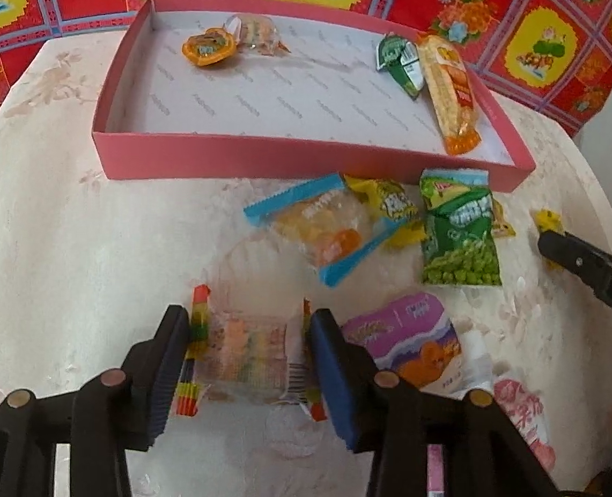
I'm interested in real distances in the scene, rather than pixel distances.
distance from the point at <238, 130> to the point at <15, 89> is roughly 17.7 cm
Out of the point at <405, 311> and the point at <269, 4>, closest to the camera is the point at <405, 311>.
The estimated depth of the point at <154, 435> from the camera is 6.4 cm.
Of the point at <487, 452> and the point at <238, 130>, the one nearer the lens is the point at <487, 452>.
